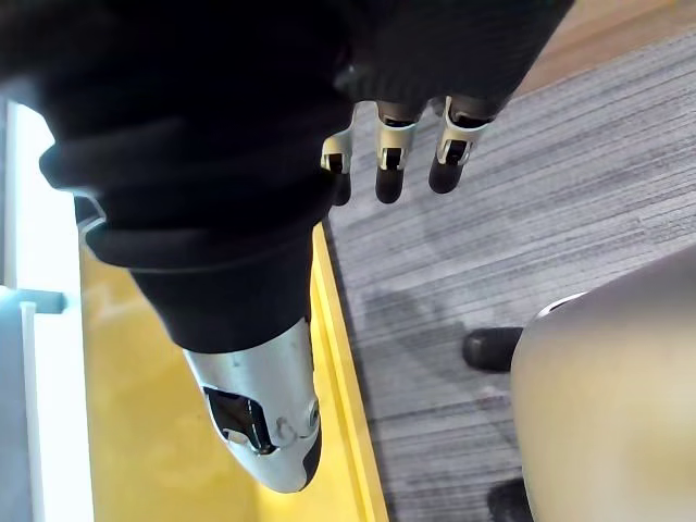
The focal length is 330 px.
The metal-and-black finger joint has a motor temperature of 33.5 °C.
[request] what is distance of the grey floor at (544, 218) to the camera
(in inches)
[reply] 22.4 in.
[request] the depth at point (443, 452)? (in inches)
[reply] 22.0 in.
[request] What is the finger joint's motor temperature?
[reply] The finger joint's motor temperature is 33.5 °C.
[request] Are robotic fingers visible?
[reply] Yes, several robotic fingers are visible.
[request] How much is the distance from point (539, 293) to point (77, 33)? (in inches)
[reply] 25.0 in.
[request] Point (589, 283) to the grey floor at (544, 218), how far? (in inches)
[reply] 5.1 in.
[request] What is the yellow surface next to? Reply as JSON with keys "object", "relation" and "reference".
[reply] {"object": "yellow surface", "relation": "next to", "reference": "grey floor"}
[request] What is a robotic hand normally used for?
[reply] Grasping and handling objects
